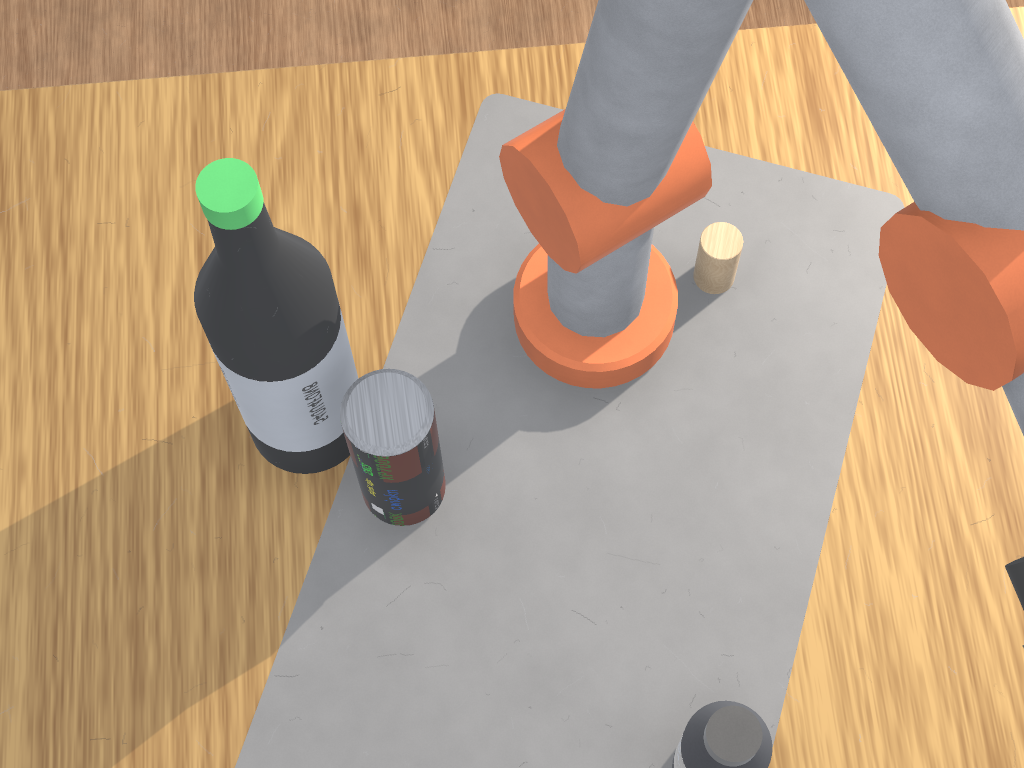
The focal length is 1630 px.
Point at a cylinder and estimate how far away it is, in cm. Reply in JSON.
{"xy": [718, 257], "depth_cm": 104.1}
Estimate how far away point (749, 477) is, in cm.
103.6
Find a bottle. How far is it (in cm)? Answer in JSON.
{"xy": [273, 324], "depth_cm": 85.6}
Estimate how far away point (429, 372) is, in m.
1.067
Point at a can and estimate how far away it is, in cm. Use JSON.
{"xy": [394, 446], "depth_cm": 90.4}
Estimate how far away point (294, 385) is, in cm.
91.3
